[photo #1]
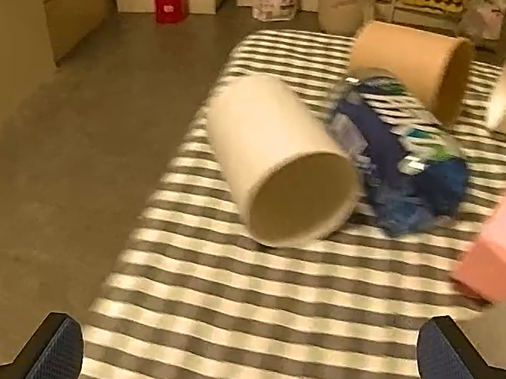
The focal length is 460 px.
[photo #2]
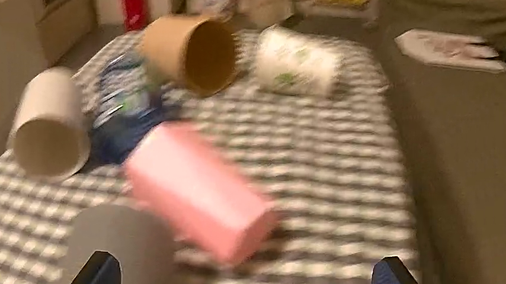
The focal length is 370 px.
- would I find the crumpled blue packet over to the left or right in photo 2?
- Left
